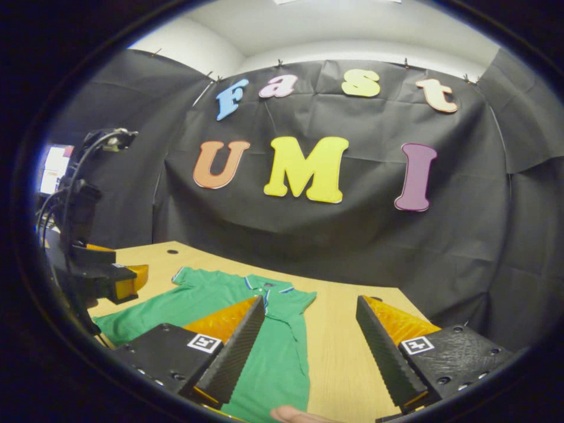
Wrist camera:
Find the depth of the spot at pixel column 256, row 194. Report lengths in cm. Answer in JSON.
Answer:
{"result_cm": 85.0}
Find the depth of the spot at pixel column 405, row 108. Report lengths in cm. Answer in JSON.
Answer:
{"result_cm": 58.8}
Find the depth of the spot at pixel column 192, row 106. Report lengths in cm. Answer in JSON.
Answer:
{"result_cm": 106.9}
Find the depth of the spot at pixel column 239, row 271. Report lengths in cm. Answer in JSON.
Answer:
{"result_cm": 71.5}
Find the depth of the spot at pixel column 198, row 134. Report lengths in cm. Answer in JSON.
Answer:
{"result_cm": 103.5}
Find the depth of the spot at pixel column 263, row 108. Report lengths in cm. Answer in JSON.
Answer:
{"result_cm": 89.5}
